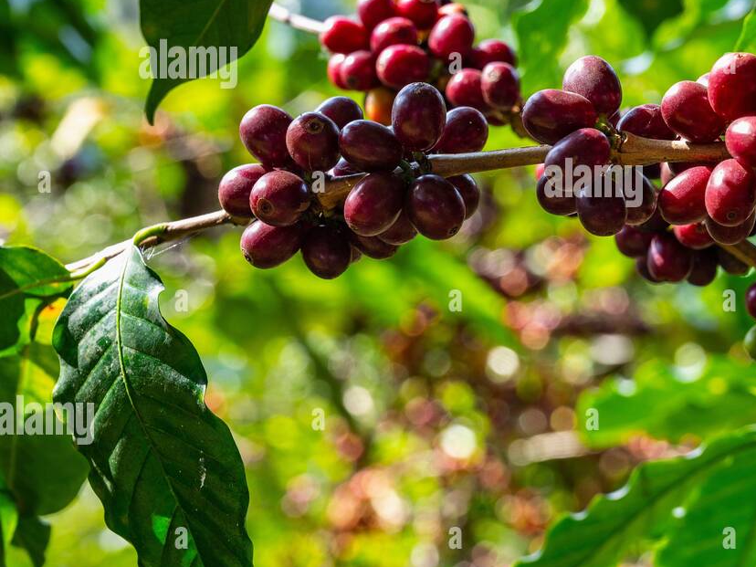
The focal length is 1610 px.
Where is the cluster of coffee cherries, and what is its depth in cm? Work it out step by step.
Location: (363, 167)
Edge pixels: (224, 208), (485, 143)
Apparent size = sqrt((485 - 224)^2 + (208 - 143)^2) = 269 px
Physical size ≈ 6.3 cm
Distance = focal length * physical size / apparent size = 1610 * 6.3 / 269 = 37.7 cm
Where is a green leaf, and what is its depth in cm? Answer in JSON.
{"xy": [153, 428], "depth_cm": 39.6}
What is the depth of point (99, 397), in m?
0.397
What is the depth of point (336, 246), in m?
0.387
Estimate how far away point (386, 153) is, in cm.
36.8
